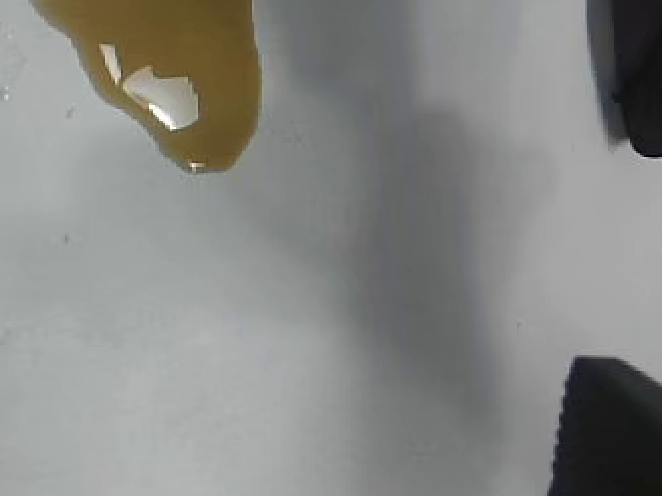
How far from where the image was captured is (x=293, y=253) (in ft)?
1.221

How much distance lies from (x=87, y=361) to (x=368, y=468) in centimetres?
12.9

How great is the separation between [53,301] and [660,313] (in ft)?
1.012

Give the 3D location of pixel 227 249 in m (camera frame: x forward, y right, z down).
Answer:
(0.358, -0.036, 0.000)

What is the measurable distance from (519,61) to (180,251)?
165mm

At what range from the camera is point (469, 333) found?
1.401ft

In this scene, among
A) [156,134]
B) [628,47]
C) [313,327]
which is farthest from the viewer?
[628,47]

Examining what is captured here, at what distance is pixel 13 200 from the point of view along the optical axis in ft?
1.001

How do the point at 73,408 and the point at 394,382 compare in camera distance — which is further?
the point at 394,382

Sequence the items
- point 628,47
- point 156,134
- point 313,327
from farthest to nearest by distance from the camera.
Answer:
point 628,47, point 313,327, point 156,134

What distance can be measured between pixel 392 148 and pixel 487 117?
0.165 ft

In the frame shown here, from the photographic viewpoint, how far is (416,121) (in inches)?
15.42

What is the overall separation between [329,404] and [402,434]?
3.8cm

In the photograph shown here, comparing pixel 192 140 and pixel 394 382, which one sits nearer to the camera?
pixel 192 140

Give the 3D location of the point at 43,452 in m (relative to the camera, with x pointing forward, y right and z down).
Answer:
(0.324, -0.090, 0.064)

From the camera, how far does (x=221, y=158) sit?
345 millimetres

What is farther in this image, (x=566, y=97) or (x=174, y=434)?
(x=566, y=97)

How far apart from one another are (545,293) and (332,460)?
0.123 metres

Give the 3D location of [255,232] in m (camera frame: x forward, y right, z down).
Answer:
(0.363, -0.026, -0.005)

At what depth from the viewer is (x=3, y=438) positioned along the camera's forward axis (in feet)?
1.031

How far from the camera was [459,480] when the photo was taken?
437 mm

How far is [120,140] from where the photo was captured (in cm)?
32.4

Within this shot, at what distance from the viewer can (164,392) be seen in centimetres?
35.2
